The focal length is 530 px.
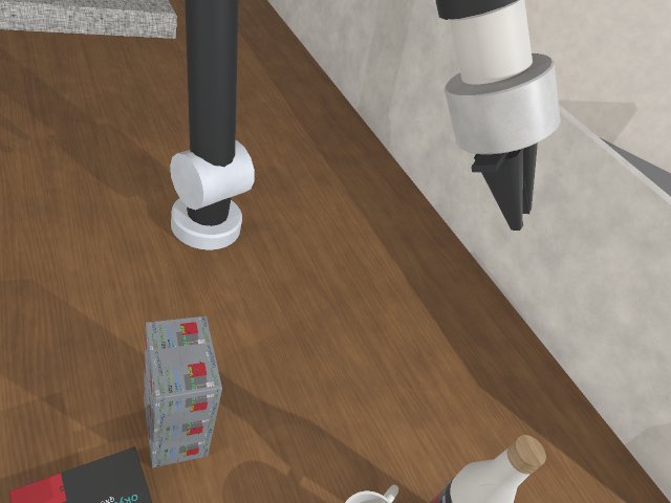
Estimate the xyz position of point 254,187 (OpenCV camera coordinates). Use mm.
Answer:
(-157, -125, 1030)

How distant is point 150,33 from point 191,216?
2.351 ft

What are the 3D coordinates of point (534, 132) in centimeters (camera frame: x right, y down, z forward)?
(15.2, -9.1, 40.8)

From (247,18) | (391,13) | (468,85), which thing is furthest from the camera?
(247,18)

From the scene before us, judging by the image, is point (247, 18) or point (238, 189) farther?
point (247, 18)

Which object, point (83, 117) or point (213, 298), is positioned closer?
point (213, 298)

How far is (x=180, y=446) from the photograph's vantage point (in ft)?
1.975

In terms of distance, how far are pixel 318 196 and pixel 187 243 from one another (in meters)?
0.298

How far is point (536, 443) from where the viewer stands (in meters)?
0.500

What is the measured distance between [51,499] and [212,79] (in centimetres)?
53.2

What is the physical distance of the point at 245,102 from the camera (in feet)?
4.079

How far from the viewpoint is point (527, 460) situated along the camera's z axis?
484 millimetres

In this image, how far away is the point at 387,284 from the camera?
935 millimetres

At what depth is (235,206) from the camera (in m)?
0.922

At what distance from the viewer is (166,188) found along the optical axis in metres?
0.963

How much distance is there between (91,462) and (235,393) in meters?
0.189

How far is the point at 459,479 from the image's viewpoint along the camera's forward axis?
555 mm
